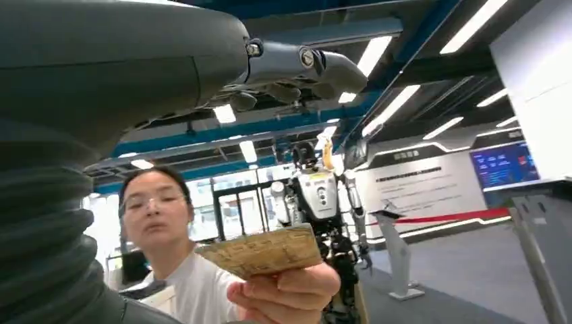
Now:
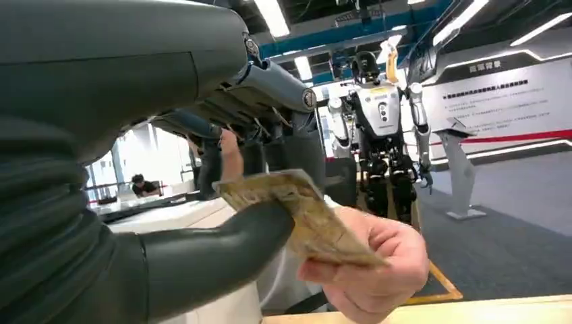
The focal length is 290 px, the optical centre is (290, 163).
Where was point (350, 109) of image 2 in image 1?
[292, 193]
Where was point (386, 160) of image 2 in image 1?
[328, 242]
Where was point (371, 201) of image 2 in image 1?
hidden
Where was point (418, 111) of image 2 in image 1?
[353, 194]
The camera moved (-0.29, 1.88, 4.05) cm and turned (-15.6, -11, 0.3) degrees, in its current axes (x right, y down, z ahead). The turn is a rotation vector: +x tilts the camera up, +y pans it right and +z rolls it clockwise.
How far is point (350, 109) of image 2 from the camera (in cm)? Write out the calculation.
Match in image 1: (292, 193)
Lens distortion: small
Without the rotation = (292, 193) rotated by (15.6, 11, -0.3) degrees = (349, 113)
Shift in y = 113 − 109 = 4 px, too small to triangulate
Depth ≈ 191.8 cm
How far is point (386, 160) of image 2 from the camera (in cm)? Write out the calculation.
Match in image 1: (328, 242)
Lens distortion: small
Without the rotation = (328, 242) rotated by (15.6, 11, -0.3) degrees = (385, 162)
Shift in y = 162 − 160 = 2 px, too small to triangulate
Depth ≈ 189.7 cm
